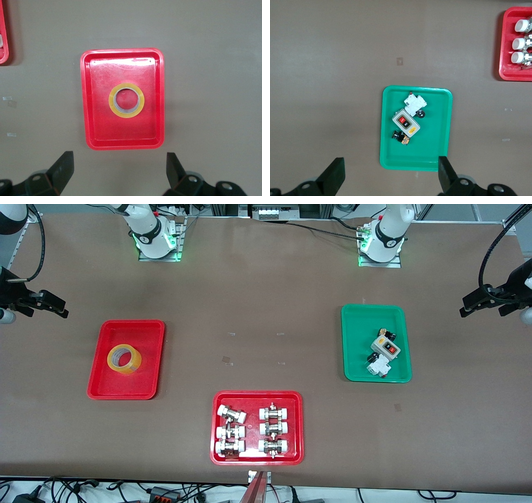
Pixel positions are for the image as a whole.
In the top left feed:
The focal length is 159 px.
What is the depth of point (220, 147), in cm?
56.6
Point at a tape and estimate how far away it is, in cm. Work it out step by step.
Position in the image: (141, 101)
Opposite edges: (109, 100), (144, 100)
Size in the image = 144 - 109 = 35 px
Actual size ≈ 11.0 cm
Distance = focal length * actual size / size in the image = 159 * 11.0 / 35 = 50.0 cm
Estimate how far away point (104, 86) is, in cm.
53.7
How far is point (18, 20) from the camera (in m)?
0.509
